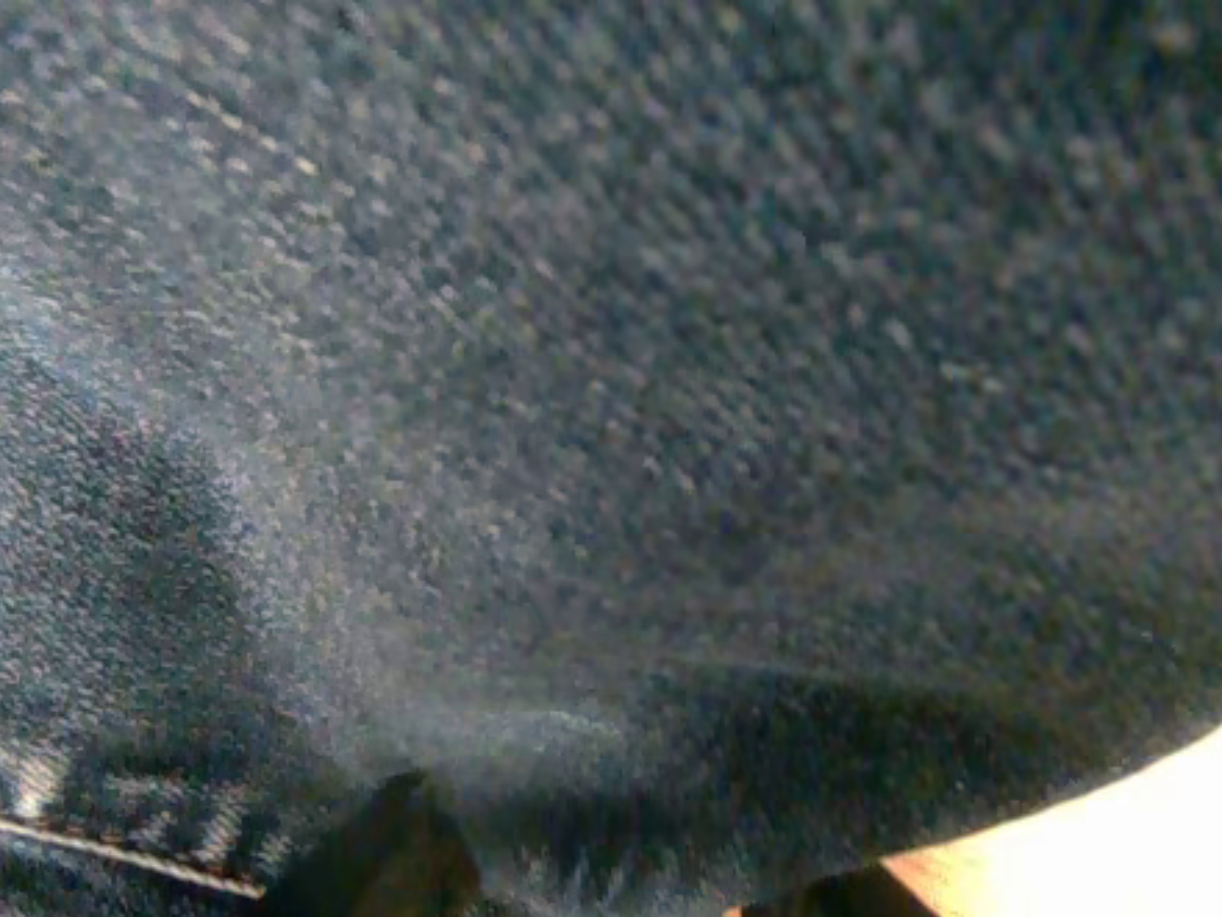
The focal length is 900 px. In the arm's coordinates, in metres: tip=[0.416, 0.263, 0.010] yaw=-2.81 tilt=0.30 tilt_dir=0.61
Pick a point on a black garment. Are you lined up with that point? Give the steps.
Black garment: pixel (717, 420)
Where the gripper would land: (592, 814)
Offset right in the image: about 0.010 m
Offset up in the image: about 0.046 m
Image right, in the arm's axes = (cos(yaw), sin(yaw)) = (cos(-2.81), sin(-2.81)) = (-0.946, -0.326)
Image up, in the arm's axes = (-sin(yaw), cos(yaw)) = (0.326, -0.946)
Move = offset right * image right + offset up * image up = 0.010 * (-0.946, -0.326) + 0.046 * (0.326, -0.946) = (0.006, -0.047) m
Target = tip + move = (0.416, 0.263) + (0.006, -0.047) = (0.422, 0.216) m
Distance to move = sqrt(0.006^2 + (-0.047)^2) = 0.047 m
Lined up (within 0.02 m)? 0.047 >= 0.02, so no
